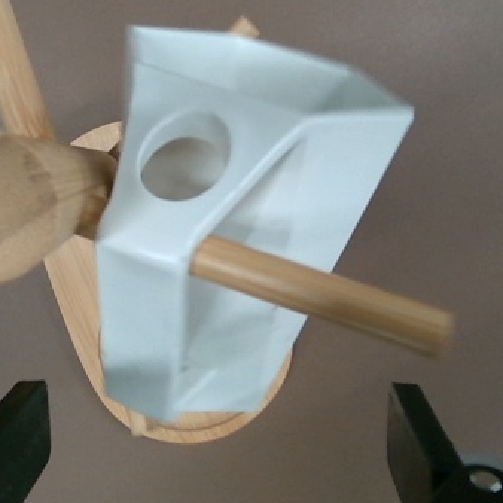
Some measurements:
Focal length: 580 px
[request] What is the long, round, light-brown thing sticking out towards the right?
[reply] A wooden peg
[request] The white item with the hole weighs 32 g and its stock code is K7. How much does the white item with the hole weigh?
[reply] 32 g
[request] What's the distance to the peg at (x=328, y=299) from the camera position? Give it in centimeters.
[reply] 11.1 cm
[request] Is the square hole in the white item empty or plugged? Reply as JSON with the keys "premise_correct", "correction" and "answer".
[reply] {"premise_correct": false, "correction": "The hole is round, not square.", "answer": "empty"}
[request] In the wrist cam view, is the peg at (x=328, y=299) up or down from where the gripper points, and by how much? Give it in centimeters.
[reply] 4.8 cm up
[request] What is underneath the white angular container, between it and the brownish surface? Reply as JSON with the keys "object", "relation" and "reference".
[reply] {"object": "rounded wooden base", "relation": "under", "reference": "white angular container"}
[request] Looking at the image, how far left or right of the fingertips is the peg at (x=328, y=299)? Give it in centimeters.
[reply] 2.5 cm to the right
